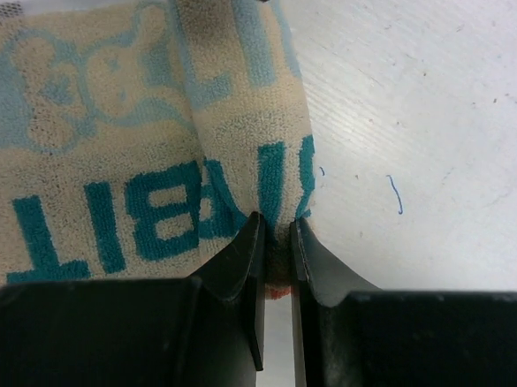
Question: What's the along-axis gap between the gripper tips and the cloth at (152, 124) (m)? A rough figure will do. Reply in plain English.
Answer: Along the gripper's pointing direction, the cloth lies ahead of the fingertips by 0.05 m.

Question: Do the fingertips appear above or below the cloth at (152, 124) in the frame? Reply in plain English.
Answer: The fingertips appear below the cloth at (152, 124) in the frame.

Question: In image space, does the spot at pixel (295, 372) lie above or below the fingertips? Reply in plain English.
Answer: In the photo, the spot at pixel (295, 372) is below the fingertips.

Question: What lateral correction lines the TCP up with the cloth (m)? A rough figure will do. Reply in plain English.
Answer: The lateral offset of the cloth from the gripper fingertips is 0.06 m to the left.

